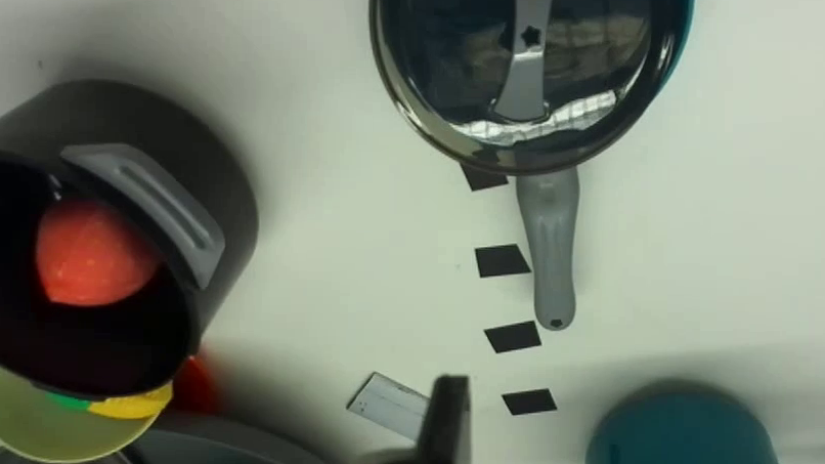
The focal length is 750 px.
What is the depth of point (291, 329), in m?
0.41
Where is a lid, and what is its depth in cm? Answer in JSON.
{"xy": [526, 24], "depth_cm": 26.5}
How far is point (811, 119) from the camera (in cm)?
32.6
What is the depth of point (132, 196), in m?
0.26
